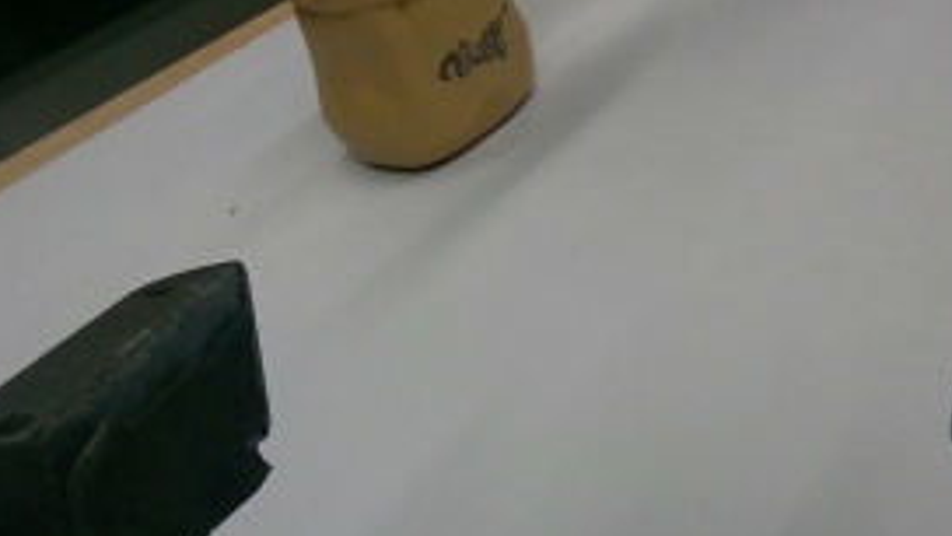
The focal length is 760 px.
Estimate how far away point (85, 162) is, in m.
0.361
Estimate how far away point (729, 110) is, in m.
0.268
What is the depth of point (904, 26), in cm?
28.4
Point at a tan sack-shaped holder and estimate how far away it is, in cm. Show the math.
Position in the image: (411, 19)
Opposite edges: (312, 63), (515, 10)
Apparent span = sqrt((515 - 312)^2 + (63 - 10)^2) = 210 px
Physical span: about 7.5 cm
Distance from the camera = focal length * physical span / apparent span = 760 * 7.5 / 210 = 27.1 cm
